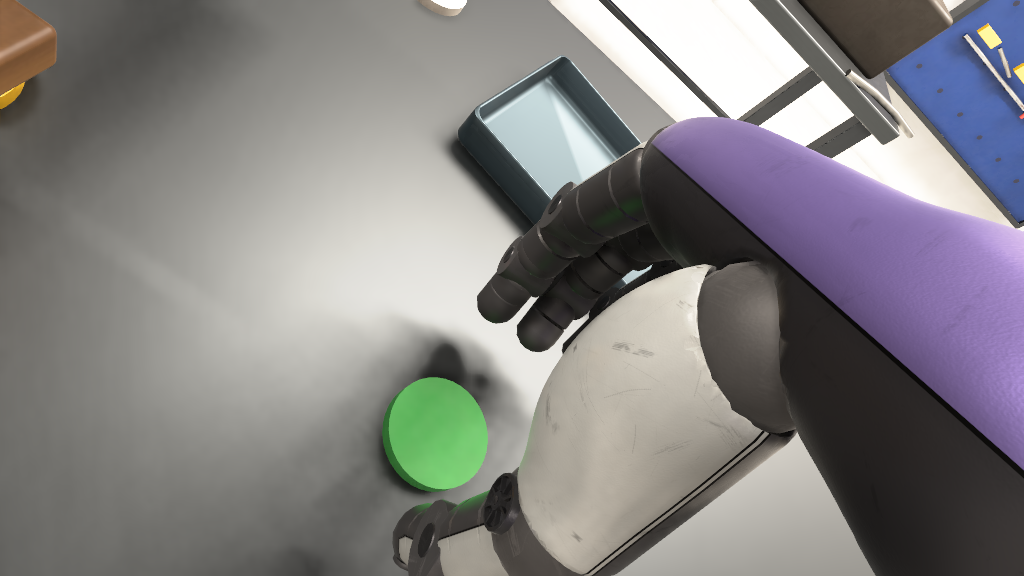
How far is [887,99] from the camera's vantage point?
5.476 feet

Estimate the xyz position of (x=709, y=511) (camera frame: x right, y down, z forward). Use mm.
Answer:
(143, 161, 419)

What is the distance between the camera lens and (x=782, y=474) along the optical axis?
49.0 cm

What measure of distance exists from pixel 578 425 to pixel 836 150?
185.4 cm

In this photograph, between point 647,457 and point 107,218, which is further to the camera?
point 107,218

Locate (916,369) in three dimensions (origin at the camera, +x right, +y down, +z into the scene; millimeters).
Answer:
(60, 12, 86)

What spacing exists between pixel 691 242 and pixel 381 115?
296mm

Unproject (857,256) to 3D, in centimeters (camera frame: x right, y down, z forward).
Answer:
(6.2, -0.6, 10.5)

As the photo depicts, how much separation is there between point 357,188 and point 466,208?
80 mm

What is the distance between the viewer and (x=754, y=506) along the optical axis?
45.1 centimetres

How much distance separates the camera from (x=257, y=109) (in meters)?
0.342

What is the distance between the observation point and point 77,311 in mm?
246

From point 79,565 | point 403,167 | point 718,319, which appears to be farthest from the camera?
point 403,167

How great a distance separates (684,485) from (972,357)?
6.6 cm

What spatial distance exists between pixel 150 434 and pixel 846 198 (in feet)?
0.867

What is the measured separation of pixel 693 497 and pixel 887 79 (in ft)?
12.921

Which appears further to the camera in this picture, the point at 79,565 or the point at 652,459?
the point at 79,565

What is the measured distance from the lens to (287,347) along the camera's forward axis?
11.48 inches

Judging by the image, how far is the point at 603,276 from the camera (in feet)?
1.027

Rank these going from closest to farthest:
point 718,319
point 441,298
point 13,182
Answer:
point 718,319, point 13,182, point 441,298

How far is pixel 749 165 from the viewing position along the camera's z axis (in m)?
0.148

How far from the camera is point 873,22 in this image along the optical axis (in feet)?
4.958

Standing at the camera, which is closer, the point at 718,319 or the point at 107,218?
the point at 718,319
